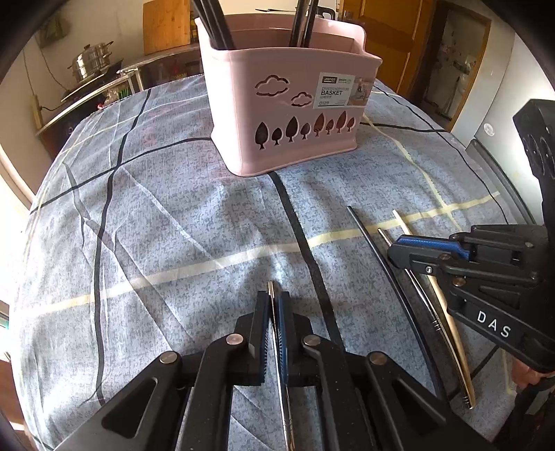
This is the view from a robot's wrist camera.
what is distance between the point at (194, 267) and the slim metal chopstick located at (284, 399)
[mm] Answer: 99
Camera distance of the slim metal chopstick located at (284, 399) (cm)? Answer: 9.6
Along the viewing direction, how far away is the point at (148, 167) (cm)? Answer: 18.1
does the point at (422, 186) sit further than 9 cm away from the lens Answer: yes
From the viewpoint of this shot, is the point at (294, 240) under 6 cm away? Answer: no
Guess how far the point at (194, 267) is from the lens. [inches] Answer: 5.2
